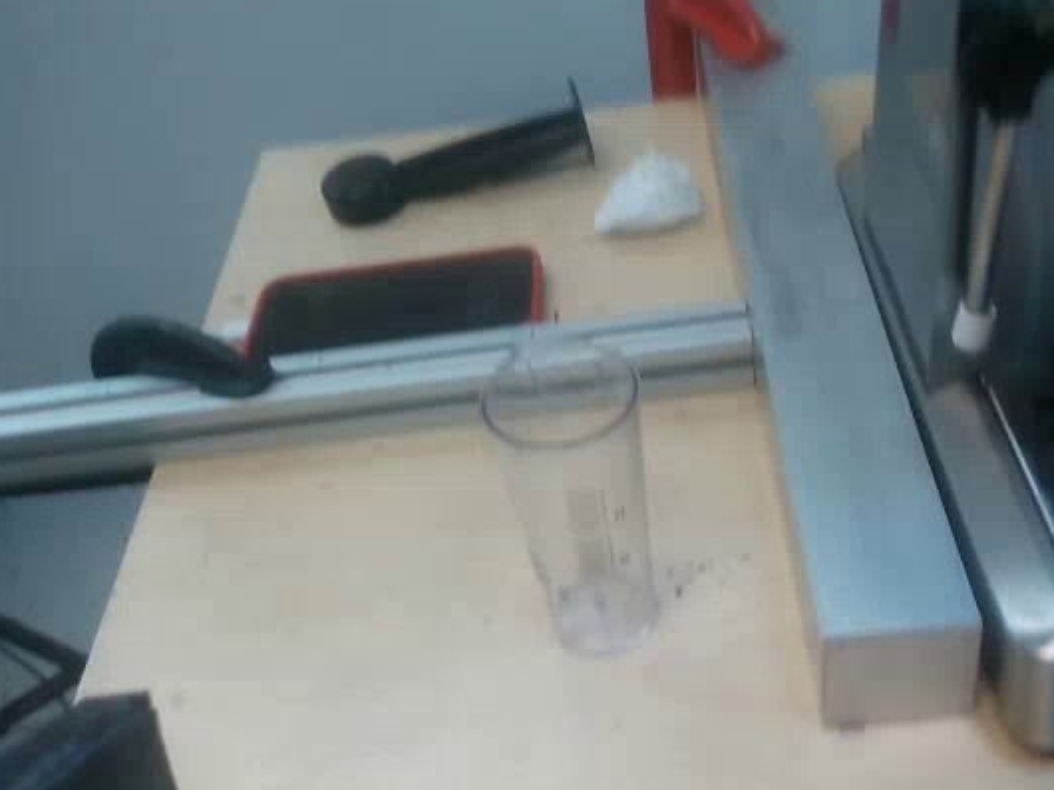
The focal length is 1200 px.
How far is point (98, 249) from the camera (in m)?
1.197
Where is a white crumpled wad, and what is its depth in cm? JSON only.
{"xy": [649, 190], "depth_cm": 64.6}
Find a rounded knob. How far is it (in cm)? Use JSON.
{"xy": [456, 160], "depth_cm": 70.4}
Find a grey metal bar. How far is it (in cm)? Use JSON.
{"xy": [834, 398], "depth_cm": 46.2}
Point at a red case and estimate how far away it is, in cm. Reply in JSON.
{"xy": [396, 299], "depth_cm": 61.1}
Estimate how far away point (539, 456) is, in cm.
37.6
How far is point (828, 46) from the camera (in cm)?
78.9
